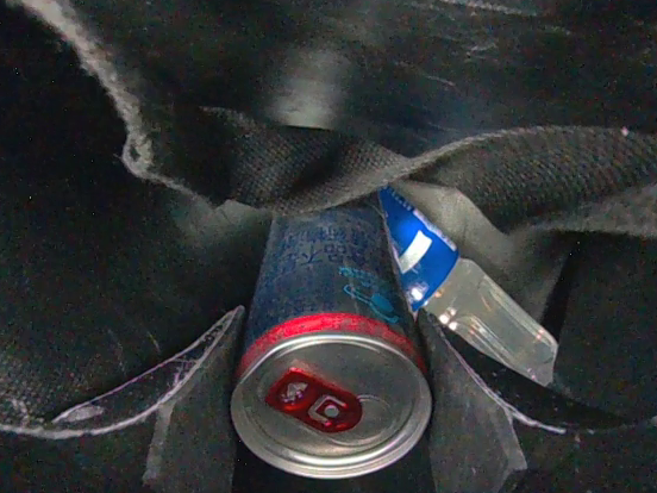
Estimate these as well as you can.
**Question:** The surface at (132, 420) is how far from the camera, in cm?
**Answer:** The surface at (132, 420) sits about 6.7 centimeters away.

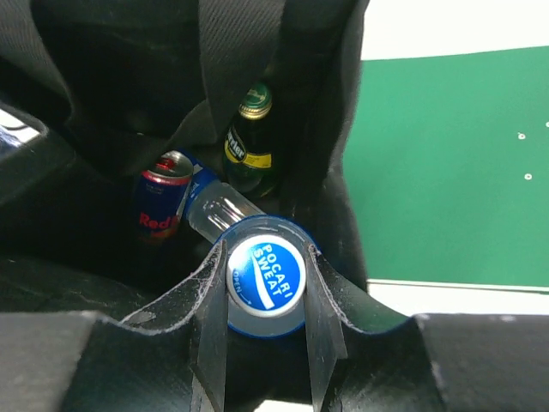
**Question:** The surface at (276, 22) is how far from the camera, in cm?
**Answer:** The surface at (276, 22) sits about 17.0 centimeters away.

